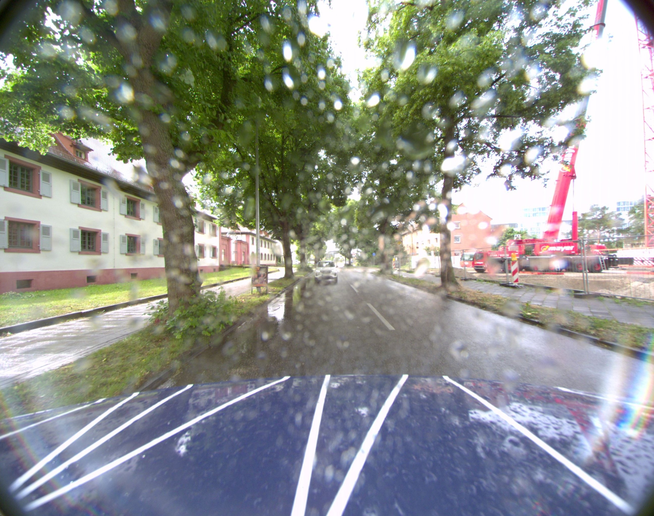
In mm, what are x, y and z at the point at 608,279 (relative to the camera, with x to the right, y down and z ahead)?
(23591, 1570, 19318)

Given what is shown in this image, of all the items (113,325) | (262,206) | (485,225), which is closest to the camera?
(113,325)

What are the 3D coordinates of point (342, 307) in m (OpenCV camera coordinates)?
(0.50, 1.60, 7.94)

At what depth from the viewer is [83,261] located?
14297 mm

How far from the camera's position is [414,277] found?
63.6 ft

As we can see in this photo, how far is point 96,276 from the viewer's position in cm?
1499

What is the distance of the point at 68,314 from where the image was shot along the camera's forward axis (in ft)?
19.6

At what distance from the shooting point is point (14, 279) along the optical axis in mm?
11093

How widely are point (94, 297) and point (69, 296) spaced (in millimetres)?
1357

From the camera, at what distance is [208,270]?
2906 cm

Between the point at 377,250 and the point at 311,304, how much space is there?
149ft

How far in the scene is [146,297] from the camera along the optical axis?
871 centimetres

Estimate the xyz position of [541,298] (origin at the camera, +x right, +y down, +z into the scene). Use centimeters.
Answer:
(809, 143, 872)

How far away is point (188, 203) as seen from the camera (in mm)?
4562

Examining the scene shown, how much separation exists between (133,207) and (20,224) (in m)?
7.43

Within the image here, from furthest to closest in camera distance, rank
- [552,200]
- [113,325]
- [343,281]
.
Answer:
[552,200] → [343,281] → [113,325]

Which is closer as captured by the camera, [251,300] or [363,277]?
[251,300]

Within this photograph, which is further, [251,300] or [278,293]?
[278,293]

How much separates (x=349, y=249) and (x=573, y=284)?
144 feet

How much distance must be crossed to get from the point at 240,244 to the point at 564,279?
41767 mm

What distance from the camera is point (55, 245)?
42.3ft

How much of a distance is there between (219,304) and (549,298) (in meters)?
11.2

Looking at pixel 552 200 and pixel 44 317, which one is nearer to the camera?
pixel 44 317
